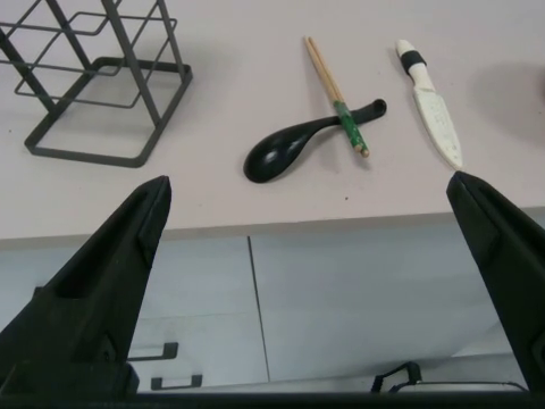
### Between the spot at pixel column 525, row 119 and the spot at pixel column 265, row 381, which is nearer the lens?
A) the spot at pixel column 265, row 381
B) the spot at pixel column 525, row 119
B)

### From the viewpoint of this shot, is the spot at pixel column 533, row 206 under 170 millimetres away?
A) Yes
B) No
B)

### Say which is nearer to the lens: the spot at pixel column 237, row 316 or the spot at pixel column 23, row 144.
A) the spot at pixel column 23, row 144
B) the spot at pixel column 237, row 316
A)

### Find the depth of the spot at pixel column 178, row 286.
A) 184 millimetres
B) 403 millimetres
B)

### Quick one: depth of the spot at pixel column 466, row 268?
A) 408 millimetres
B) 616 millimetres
A)

